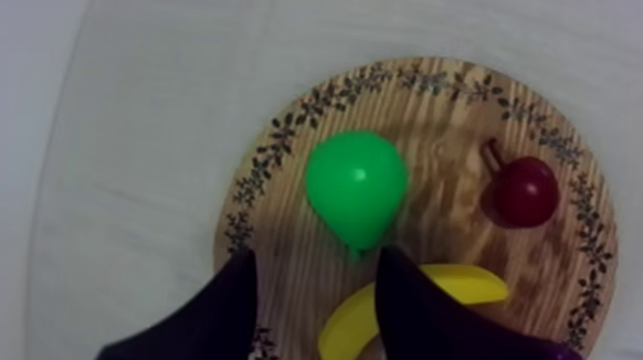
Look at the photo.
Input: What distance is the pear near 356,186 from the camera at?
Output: 27.4 centimeters
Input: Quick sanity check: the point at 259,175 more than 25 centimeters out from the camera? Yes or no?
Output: Yes
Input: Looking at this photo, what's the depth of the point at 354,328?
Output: 29.6 centimeters
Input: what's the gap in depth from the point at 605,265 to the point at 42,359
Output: 10.7 centimeters
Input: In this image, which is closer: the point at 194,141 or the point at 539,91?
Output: The point at 539,91
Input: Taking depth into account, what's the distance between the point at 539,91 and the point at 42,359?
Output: 58.3 centimeters
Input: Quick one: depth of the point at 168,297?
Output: 36.2 centimeters
